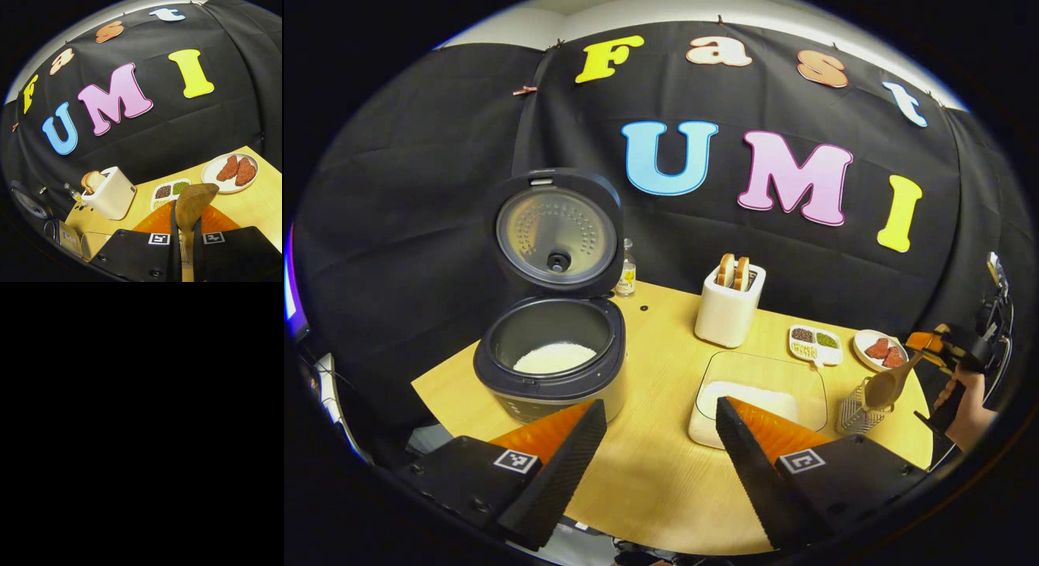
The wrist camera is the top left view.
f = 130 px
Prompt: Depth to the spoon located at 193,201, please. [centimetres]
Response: 7.7 centimetres

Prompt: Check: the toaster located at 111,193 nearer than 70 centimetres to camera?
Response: Yes

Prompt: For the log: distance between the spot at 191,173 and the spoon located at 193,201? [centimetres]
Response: 42.9 centimetres

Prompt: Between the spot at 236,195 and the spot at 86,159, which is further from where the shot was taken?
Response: The spot at 86,159

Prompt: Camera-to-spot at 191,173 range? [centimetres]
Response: 46.0 centimetres

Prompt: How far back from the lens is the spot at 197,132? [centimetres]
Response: 57.4 centimetres

